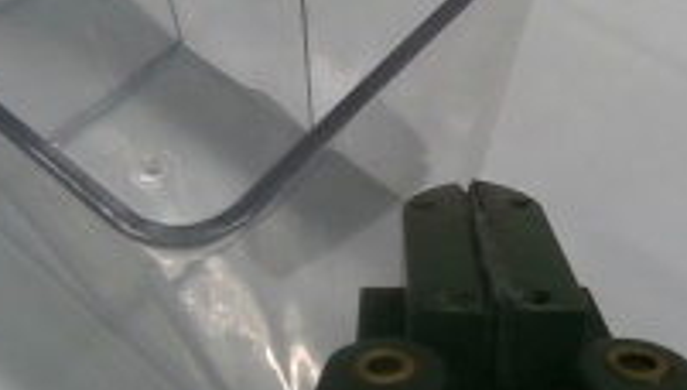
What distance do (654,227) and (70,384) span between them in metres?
0.122

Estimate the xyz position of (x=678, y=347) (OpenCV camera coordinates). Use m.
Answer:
(0.066, 0.030, 0.142)

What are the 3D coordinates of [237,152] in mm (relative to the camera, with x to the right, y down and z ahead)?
(-24, -10, 171)

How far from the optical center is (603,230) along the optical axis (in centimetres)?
15.5

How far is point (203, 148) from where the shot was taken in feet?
0.565

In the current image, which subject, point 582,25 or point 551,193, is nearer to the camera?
point 551,193

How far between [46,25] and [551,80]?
125 mm

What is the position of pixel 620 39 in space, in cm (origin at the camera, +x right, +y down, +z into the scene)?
(7.0, -3.9, 18.3)

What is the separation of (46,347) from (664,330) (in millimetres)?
120

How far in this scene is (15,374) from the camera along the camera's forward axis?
141 millimetres

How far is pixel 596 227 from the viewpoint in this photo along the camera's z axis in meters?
0.156

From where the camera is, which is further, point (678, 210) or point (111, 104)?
point (111, 104)

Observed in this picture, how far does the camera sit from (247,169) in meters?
0.169

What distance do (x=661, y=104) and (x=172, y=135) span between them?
115 millimetres

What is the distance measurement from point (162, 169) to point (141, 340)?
52mm

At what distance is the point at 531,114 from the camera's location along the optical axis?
17.1cm

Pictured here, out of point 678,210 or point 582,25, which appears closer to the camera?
point 678,210

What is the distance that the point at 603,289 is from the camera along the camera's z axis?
0.487ft

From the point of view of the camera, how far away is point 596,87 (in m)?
0.175

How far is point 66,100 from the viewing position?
0.179 m
